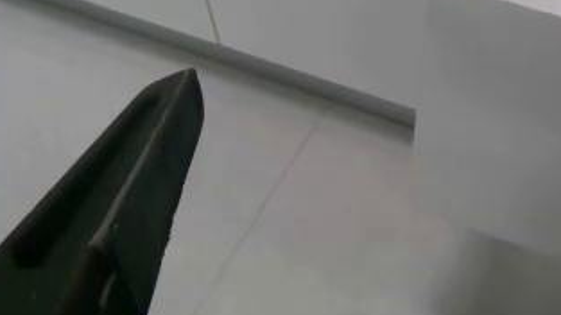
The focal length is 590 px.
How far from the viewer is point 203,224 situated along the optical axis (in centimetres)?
78.2

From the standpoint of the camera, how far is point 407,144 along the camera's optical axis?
0.803 m

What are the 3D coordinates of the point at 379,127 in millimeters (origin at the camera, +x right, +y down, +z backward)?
(134, -42, -817)

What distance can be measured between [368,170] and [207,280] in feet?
0.788

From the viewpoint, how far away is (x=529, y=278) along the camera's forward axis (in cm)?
67.2

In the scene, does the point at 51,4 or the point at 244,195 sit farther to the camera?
the point at 51,4

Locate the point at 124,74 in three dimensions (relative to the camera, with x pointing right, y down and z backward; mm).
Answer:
(-233, -128, -940)

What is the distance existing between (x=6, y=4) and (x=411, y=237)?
778mm

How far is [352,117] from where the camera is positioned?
83.3 cm

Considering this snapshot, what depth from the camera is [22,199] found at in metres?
0.839

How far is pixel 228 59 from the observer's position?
91.1cm

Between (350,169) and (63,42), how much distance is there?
1.680 feet

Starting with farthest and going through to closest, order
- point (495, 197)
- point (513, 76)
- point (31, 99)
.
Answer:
point (31, 99)
point (495, 197)
point (513, 76)

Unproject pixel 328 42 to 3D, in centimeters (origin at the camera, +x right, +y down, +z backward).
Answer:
(5.6, -13.9, -70.9)

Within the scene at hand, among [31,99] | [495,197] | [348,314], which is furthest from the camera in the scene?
[31,99]

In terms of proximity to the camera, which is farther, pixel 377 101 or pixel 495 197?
pixel 377 101

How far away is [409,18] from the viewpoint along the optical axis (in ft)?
2.028

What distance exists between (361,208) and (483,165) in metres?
0.423

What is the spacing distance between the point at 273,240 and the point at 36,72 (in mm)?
471

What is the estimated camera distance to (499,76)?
28.2 cm

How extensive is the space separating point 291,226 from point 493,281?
0.254 meters

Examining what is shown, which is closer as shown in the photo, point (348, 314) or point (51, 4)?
point (348, 314)

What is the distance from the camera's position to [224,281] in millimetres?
735
